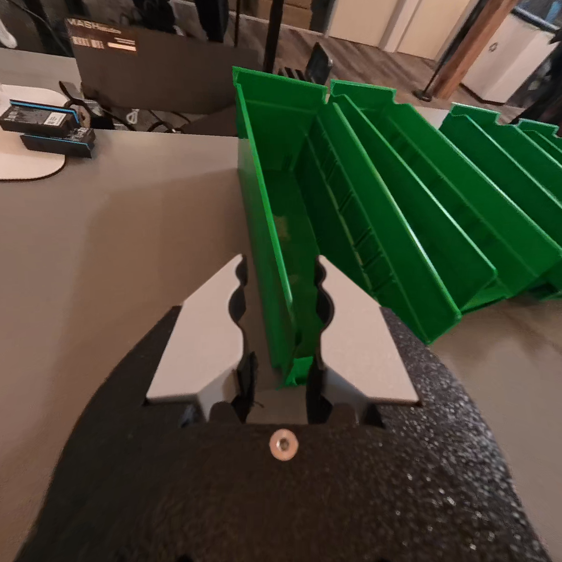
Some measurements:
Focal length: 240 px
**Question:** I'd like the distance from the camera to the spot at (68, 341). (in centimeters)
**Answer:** I'd estimate 17.3 centimeters.

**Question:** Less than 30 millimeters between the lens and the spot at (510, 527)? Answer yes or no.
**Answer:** no

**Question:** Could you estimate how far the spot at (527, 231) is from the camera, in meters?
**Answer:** I'd estimate 0.221 meters.

